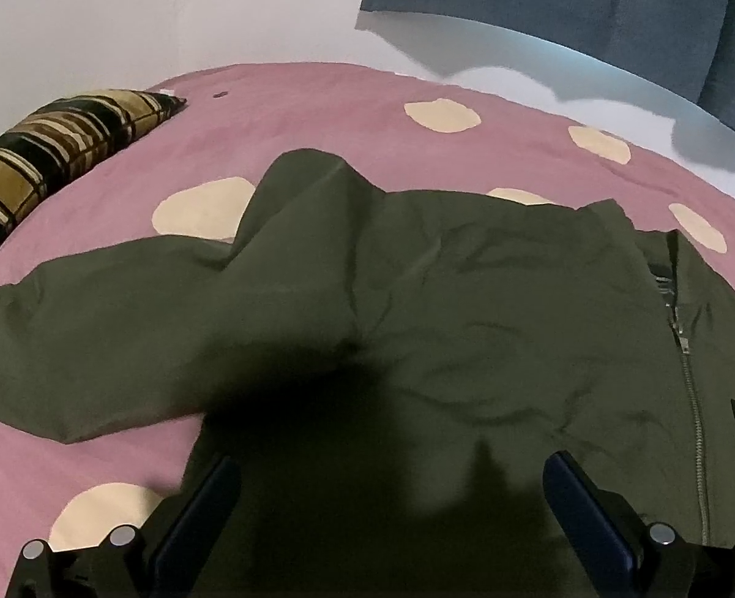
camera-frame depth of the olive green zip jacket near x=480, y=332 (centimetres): 20.2
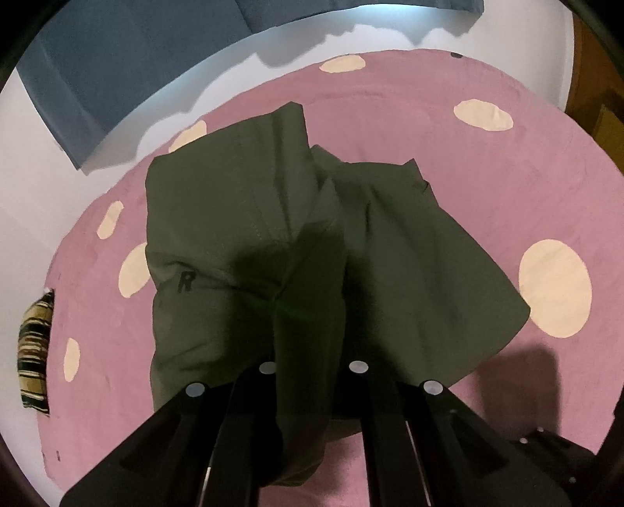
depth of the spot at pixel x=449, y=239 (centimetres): 14.9
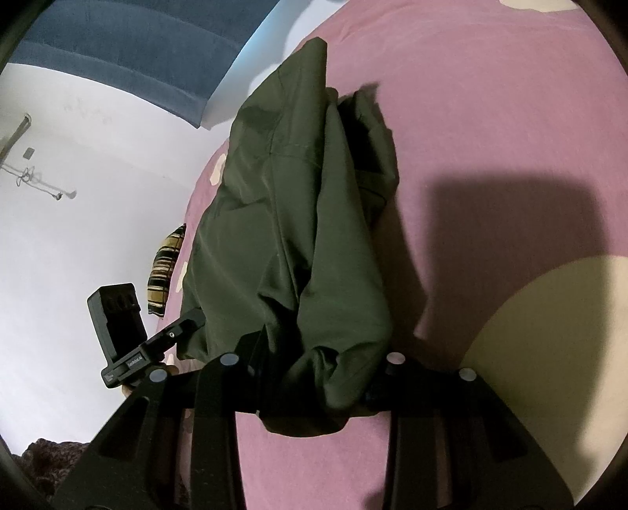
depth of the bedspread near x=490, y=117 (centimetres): 8.1
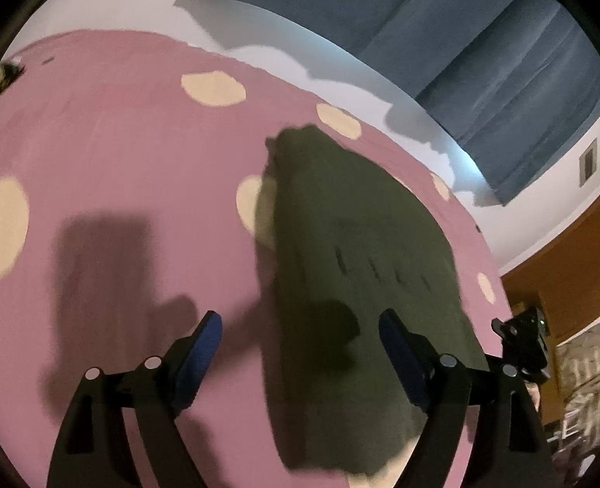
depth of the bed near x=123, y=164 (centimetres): 15.3
